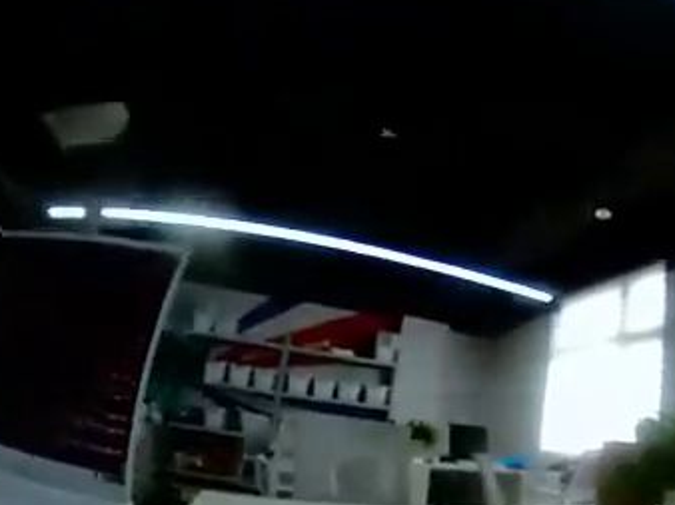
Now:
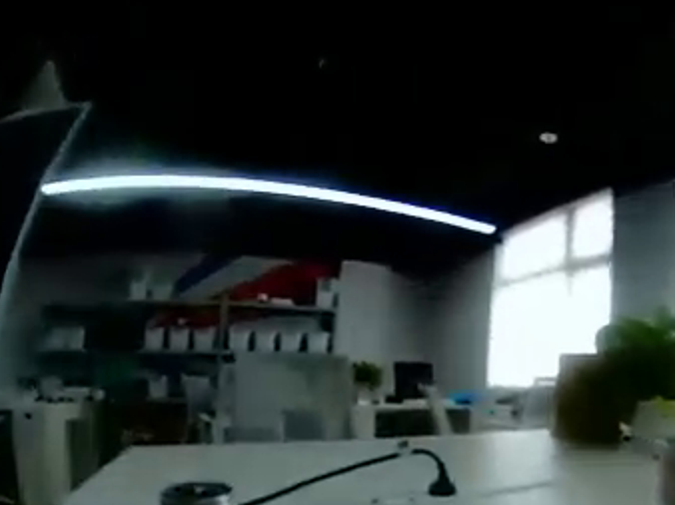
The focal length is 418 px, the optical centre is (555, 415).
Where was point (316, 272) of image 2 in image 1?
[378, 325]
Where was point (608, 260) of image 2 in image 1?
[659, 334]
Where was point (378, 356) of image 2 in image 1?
[435, 415]
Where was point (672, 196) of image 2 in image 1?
out of view
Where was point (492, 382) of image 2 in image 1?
[544, 447]
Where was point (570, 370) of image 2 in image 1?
[609, 458]
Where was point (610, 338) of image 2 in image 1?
[647, 432]
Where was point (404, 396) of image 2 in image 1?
[458, 456]
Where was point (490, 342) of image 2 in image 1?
[544, 408]
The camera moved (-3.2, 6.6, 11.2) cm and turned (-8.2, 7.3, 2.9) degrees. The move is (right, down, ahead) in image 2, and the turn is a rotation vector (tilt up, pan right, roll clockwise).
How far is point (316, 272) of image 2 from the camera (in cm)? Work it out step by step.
In image 1: (378, 325)
Lens distortion: too large to triangulate
Depth ≈ 428.9 cm
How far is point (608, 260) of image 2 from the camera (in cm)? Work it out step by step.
In image 1: (659, 334)
Lens distortion: too large to triangulate
Depth ≈ 322.1 cm
